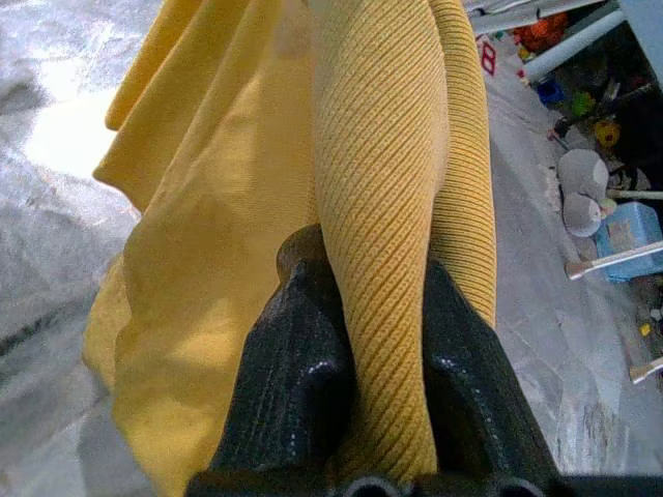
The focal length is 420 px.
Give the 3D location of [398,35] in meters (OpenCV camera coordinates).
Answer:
(0.011, -0.033, 0.067)

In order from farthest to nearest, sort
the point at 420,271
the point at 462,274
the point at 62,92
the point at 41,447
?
1. the point at 62,92
2. the point at 41,447
3. the point at 462,274
4. the point at 420,271

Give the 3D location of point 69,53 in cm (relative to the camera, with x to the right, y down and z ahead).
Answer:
(-50.2, -36.8, 80.2)

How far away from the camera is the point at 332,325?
0.059 metres

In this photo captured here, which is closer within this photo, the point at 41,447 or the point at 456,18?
the point at 456,18

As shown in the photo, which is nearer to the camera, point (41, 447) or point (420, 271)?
point (420, 271)

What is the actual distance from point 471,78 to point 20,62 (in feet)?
3.048

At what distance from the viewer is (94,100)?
80.5 centimetres

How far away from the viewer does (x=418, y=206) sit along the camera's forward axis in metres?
0.062

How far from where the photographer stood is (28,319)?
668 millimetres

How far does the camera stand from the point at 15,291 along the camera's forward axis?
66.8 centimetres

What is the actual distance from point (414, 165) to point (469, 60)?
0.053 m

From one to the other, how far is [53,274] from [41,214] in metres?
0.106

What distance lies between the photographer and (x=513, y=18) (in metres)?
0.640

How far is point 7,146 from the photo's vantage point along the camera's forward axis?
2.336 feet

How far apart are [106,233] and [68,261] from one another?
7.7 cm

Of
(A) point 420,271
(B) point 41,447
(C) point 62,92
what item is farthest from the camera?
(C) point 62,92

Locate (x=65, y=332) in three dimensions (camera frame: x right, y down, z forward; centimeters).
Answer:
(-43.9, 14.7, 69.1)

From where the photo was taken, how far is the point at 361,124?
0.063 m

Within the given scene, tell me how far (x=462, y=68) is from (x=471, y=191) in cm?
3.1

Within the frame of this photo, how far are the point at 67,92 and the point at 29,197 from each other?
8.61 inches

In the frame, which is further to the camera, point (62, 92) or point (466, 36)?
point (62, 92)

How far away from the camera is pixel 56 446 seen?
649 mm
